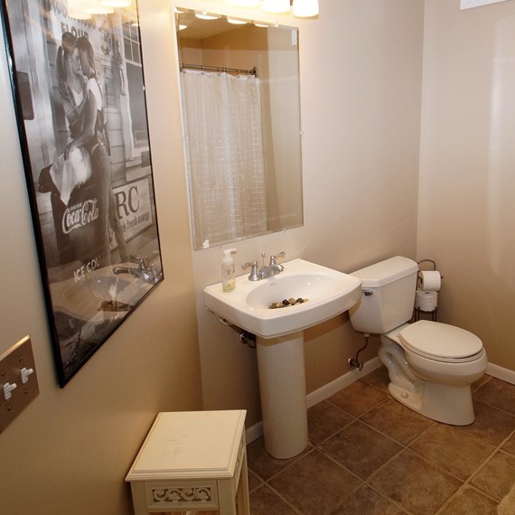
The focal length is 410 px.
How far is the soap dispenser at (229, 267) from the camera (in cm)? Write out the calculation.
Opposite edges: (228, 248), (228, 292)
Real size ≈ 17.8 cm
Apparent size = 292 - 248 = 44 px
Depth = focal length · real size / apparent size = 410 · 17.8 / 44 = 165.9 cm
